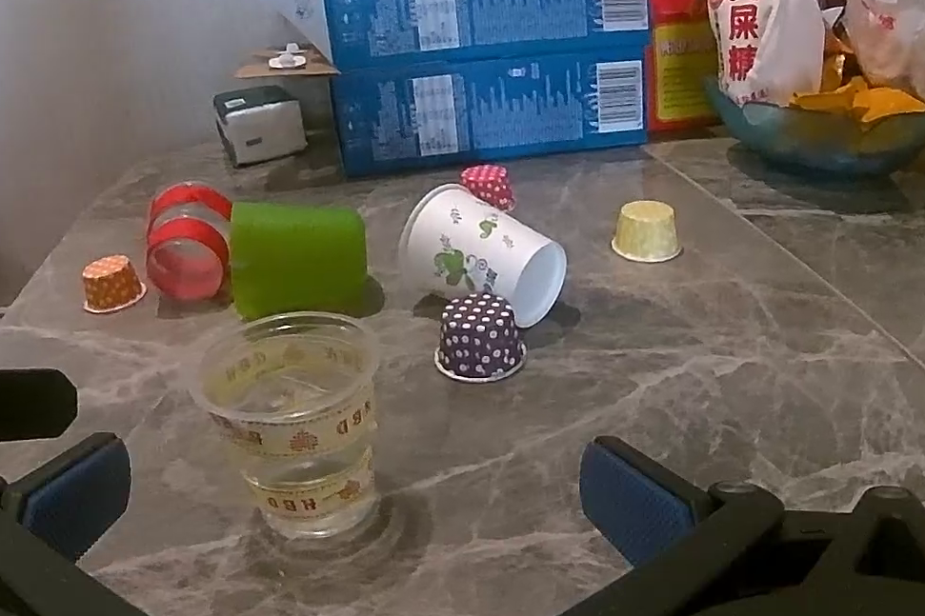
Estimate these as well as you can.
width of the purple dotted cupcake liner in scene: 4.6 cm
